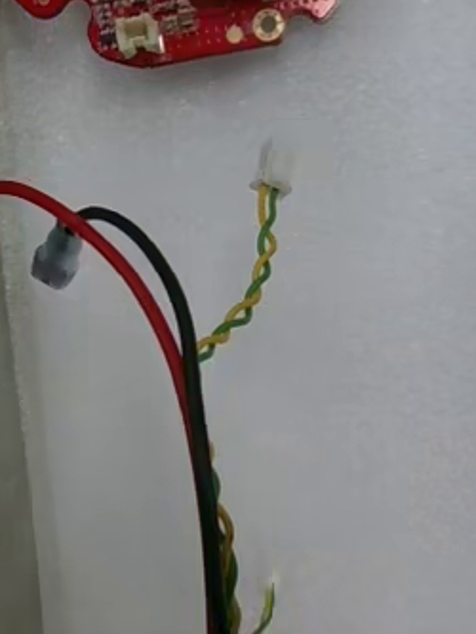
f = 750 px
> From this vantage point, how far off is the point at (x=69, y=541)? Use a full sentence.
The distance between the lens and the point at (x=69, y=541) is 18.8 centimetres.
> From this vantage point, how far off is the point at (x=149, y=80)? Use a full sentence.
The depth of the point at (x=149, y=80) is 17.2 centimetres.
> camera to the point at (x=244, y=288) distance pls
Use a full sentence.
The point at (x=244, y=288) is at a depth of 17.5 centimetres.
